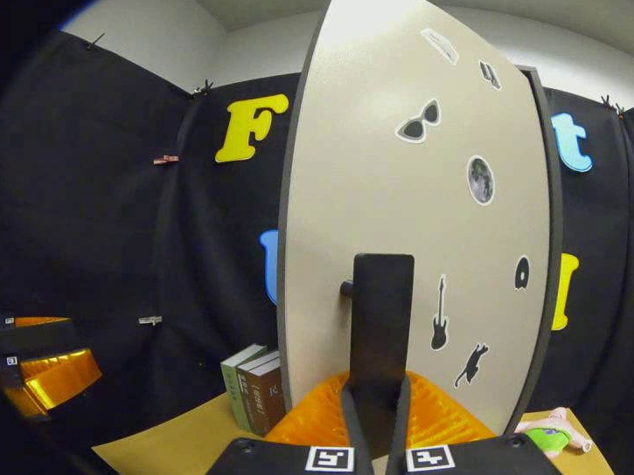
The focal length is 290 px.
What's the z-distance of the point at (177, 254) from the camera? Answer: 71.5 cm.
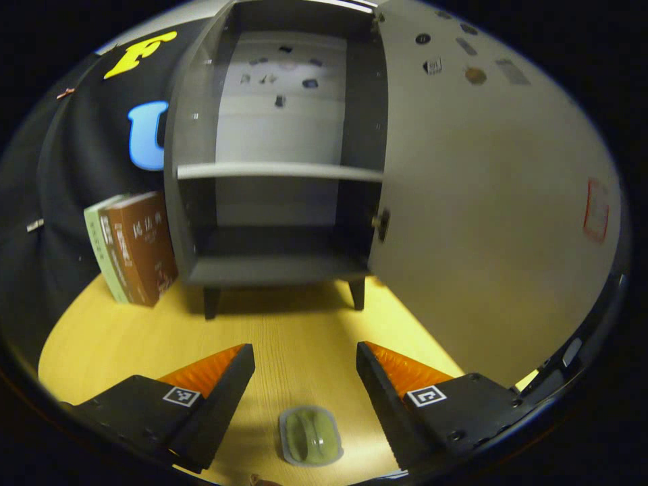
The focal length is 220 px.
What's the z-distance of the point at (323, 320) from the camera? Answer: 42.3 cm.
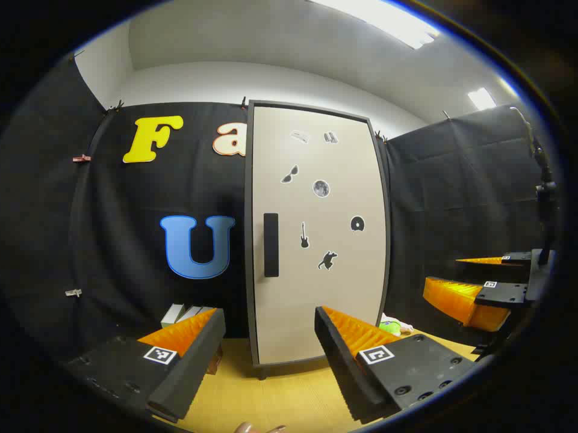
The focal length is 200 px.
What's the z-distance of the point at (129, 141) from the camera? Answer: 62.3 cm.
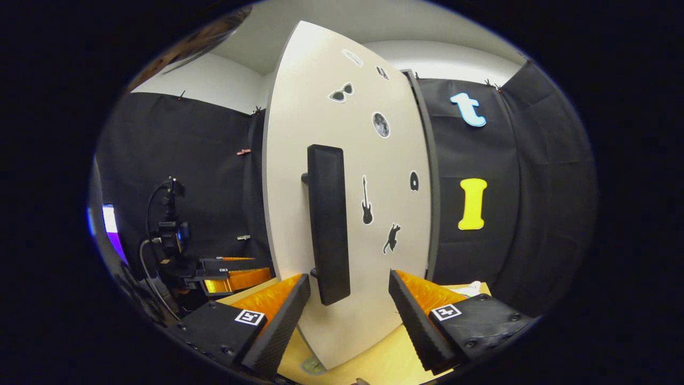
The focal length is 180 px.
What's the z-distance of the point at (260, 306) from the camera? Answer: 7.7 cm.
